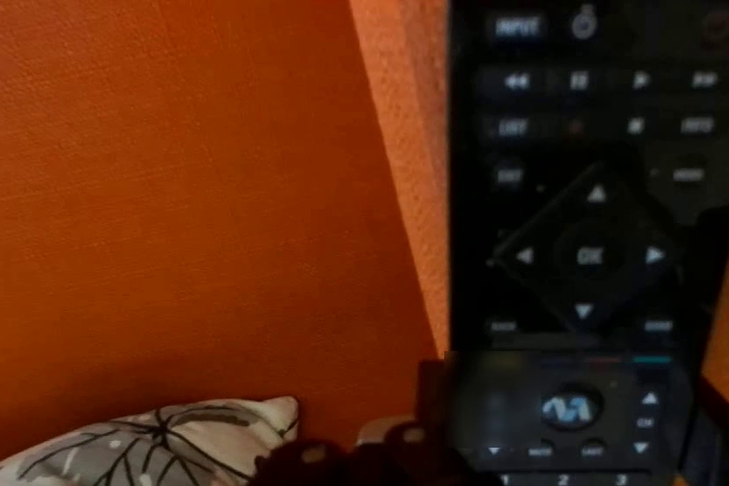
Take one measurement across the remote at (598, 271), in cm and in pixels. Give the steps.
Physical size ~ 5.6 cm
Edges: (451, 271), (723, 271)
Apparent size = 723 - 451 = 272 px
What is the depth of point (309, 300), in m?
0.39
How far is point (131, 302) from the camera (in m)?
0.38
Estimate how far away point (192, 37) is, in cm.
31.7
